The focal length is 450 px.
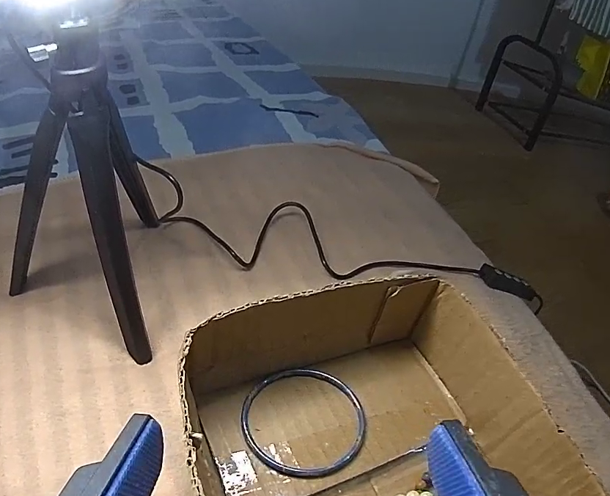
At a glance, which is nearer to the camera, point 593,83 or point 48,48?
point 48,48

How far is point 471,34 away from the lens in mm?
1774

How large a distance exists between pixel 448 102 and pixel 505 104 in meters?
0.35

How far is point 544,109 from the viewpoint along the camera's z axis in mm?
1468

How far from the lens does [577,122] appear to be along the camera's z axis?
2065 millimetres

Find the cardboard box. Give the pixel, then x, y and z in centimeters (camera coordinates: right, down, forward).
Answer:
(485, 379), at (10.8, 7.5, 24.4)

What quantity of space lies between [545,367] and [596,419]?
2.49 inches

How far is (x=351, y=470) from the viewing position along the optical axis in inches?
8.89

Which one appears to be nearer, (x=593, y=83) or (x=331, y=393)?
(x=331, y=393)

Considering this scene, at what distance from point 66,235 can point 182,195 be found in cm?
11.3

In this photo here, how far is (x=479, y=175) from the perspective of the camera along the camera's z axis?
1319 mm

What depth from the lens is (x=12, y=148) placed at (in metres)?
0.45

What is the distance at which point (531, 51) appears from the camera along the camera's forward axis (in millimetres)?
1761

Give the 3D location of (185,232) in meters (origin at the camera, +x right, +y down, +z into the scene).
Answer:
(-0.098, -0.014, 0.365)

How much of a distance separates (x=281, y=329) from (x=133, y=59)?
660 mm

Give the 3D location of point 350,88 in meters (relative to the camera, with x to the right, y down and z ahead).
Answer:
(0.175, -0.612, 1.646)

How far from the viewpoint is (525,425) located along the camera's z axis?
0.22m

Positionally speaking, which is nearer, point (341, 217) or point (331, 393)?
point (331, 393)
